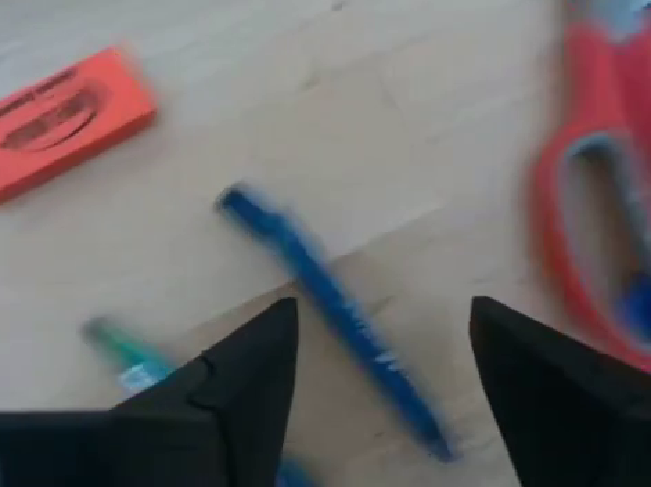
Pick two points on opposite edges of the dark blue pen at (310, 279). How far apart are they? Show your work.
True size ≈ 7.8 cm
Edge pixels: (232, 188), (440, 429)
Apparent size = sqrt((440 - 232)^2 + (429 - 188)^2) = 318 px
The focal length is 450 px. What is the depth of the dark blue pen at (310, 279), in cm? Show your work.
Distance from the camera = focal length * true size / apparent size = 450 * 7.8 / 318 = 11.0 cm
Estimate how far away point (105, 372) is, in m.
0.102
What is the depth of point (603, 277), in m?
0.119
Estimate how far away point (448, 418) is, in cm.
11.1
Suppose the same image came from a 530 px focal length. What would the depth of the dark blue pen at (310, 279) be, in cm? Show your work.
Distance from the camera = focal length * true size / apparent size = 530 * 7.8 / 318 = 13.0 cm
